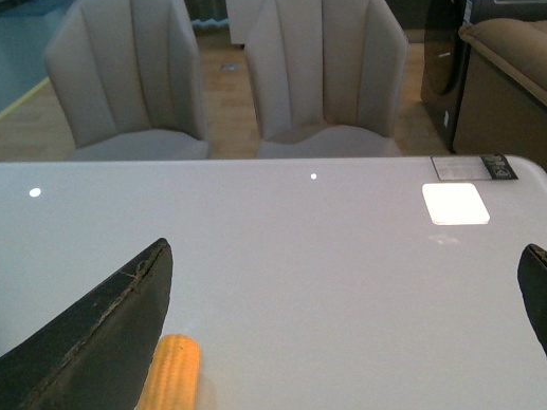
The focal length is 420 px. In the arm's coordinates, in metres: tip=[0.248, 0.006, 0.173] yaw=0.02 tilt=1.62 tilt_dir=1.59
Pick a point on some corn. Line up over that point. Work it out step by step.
Corn: at (169, 389)
Spot straight below the gripper: below the picture
Offset right in the picture ≈ -0.141 m
Offset up in the picture ≈ 0.157 m
Picture right, in the arm's axes = (cos(yaw), sin(yaw)) = (cos(0.02), sin(0.02)) = (1.000, 0.020)
Picture up, in the arm's axes = (-sin(yaw), cos(yaw)) = (-0.020, 1.000)
Move = offset right · picture right + offset up · picture up = -0.141 · (1.000, 0.020) + 0.157 · (-0.020, 1.000) = (-0.144, 0.154) m
New position = tip + move = (0.248, 0.006) + (-0.144, 0.154) = (0.104, 0.160) m
Distance to move = √((-0.144)² + 0.154²) = 0.211 m
Lined up before the move (within 0.02 m)? 0.211 ≥ 0.02, so no
